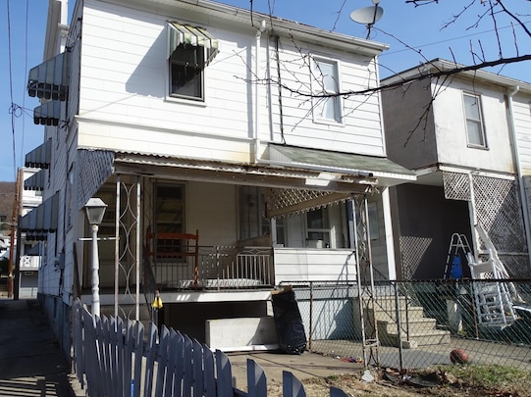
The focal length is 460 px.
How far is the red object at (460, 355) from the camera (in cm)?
739.8
